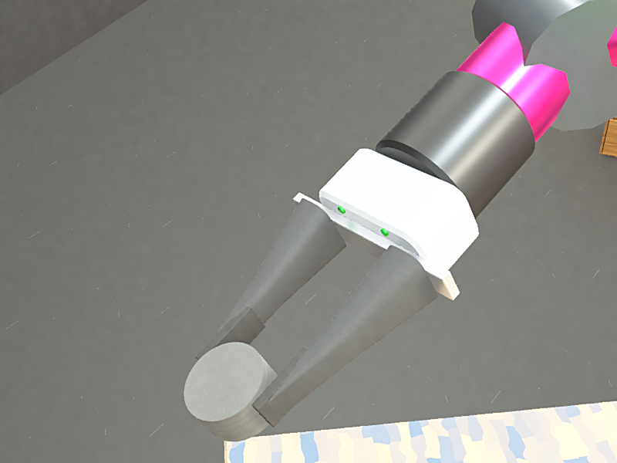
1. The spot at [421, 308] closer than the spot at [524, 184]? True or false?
true
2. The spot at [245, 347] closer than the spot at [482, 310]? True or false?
true
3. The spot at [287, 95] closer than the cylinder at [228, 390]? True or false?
false
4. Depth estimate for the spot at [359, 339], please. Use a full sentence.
The camera is separated from the spot at [359, 339] by 16.3 in.
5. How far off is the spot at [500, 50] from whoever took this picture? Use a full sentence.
Measured from the camera, the spot at [500, 50] is 18.3 in away.
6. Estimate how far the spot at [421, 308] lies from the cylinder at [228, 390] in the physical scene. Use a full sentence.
The straight-line distance between the cylinder at [228, 390] and the spot at [421, 308] is 4.2 in.
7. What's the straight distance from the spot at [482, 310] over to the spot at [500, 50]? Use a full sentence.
A straight line from the spot at [482, 310] to the spot at [500, 50] would be 62.2 in long.
